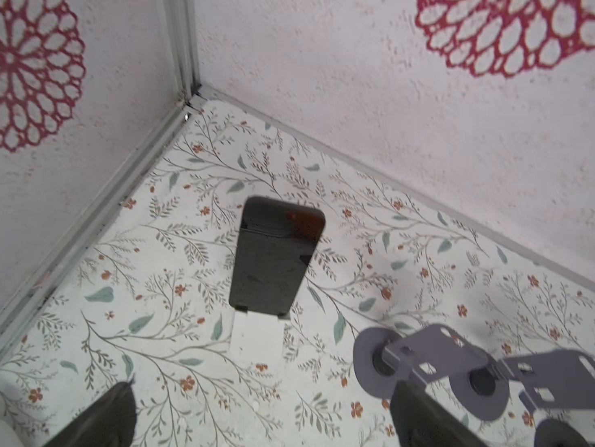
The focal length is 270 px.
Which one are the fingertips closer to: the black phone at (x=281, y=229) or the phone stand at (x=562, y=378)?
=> The black phone.
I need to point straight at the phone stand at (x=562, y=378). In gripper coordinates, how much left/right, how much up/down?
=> Right by 30.0 cm, down by 15.6 cm.
